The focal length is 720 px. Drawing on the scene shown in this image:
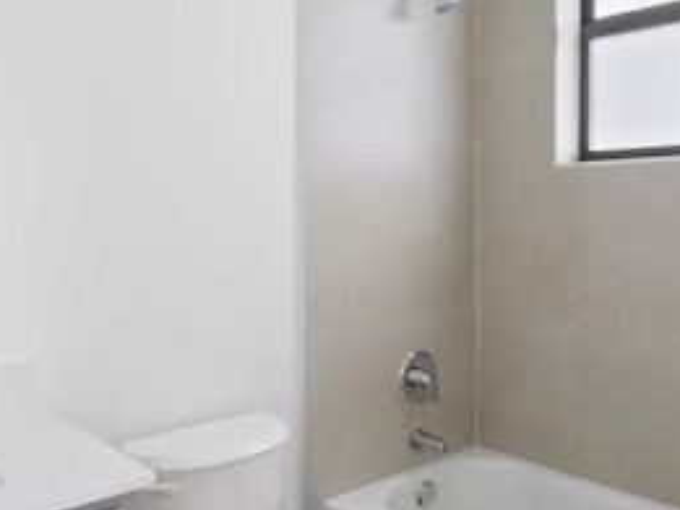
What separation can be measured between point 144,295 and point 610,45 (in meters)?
1.69

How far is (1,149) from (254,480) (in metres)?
0.92

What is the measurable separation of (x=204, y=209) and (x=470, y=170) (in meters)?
1.08

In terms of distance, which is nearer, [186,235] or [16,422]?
[16,422]

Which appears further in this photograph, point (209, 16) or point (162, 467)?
point (209, 16)

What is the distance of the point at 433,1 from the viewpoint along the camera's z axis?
236 centimetres

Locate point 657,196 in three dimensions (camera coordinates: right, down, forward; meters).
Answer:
(0.94, -0.17, 2.08)

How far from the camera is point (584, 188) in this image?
224 cm

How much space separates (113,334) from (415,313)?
1023 mm

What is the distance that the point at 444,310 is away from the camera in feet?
8.11

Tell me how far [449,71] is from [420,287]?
0.75m

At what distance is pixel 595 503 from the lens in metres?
2.23

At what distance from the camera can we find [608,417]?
2.23 meters

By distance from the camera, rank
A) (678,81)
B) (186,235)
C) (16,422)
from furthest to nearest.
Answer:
(678,81), (186,235), (16,422)

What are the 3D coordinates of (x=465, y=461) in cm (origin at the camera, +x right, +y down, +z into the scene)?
(43, 70, 247)

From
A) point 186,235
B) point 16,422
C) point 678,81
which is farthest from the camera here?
point 678,81

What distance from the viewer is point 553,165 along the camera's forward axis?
2319mm

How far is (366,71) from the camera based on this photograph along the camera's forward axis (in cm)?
219

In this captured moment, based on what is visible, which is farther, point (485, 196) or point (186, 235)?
point (485, 196)

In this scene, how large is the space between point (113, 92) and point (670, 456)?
5.99 feet

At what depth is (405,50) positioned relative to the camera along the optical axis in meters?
2.30

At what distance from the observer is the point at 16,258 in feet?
5.15

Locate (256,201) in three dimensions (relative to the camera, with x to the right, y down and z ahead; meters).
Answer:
(-0.22, -0.15, 1.97)
